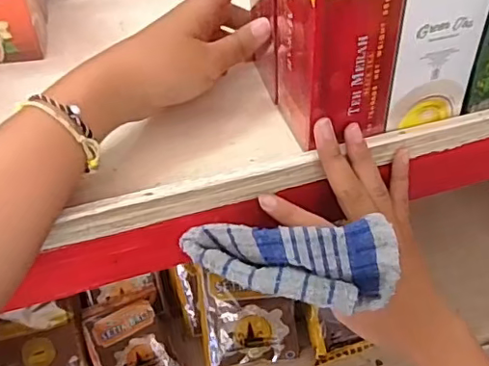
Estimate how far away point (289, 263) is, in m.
0.315
